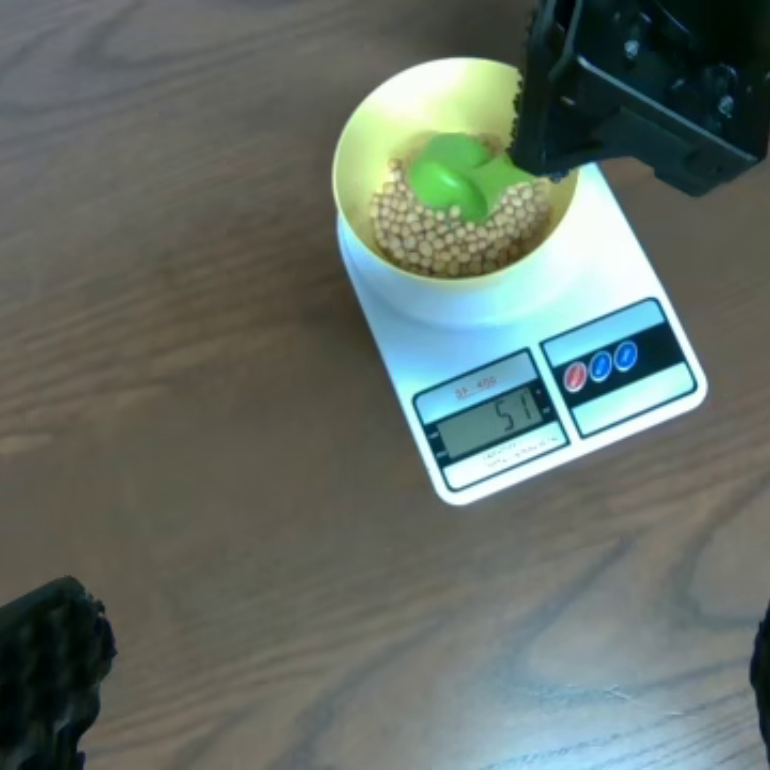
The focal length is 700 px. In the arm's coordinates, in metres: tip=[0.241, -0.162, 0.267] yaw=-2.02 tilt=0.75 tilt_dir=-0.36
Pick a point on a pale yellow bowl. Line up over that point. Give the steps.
Pale yellow bowl: pixel (448, 97)
Spot straight below the gripper: (476, 603)
Offset right in the image ≈ -0.010 m
Offset up in the image ≈ 0.249 m
Image right, in the arm's axes = (cos(yaw), sin(yaw)) = (cos(-2.02), sin(-2.02)) = (-0.434, -0.901)
Image up, in the arm's axes = (-sin(yaw), cos(yaw)) = (0.901, -0.434)
Move = offset right × image right + offset up × image up = -0.010 × (-0.434, -0.901) + 0.249 × (0.901, -0.434) = (0.229, -0.099) m
Goal = tip + move = (0.241, -0.162) + (0.229, -0.099) = (0.470, -0.261) m
Distance to move = √(0.229² + (-0.099)²) = 0.249 m
Lined up to begin with (within 0.02 m)? 0.249 ≥ 0.02, so no
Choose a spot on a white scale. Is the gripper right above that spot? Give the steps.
White scale: pixel (563, 371)
Spot straight below the gripper: (476, 603)
Offset right in the image ≈ 0.047 m
Offset up in the image ≈ 0.117 m
Image right, in the arm's axes = (cos(yaw), sin(yaw)) = (cos(-2.02), sin(-2.02)) = (-0.434, -0.901)
Image up, in the arm's axes = (-sin(yaw), cos(yaw)) = (0.901, -0.434)
Move = offset right × image right + offset up × image up = 0.047 × (-0.434, -0.901) + 0.117 × (0.901, -0.434) = (0.085, -0.093) m
Goal = tip + move = (0.241, -0.162) + (0.085, -0.093) = (0.326, -0.255) m
Distance to move = √(0.085² + (-0.093)²) = 0.126 m
Lined up (within 0.02 m)? 0.126 ≥ 0.02, so no
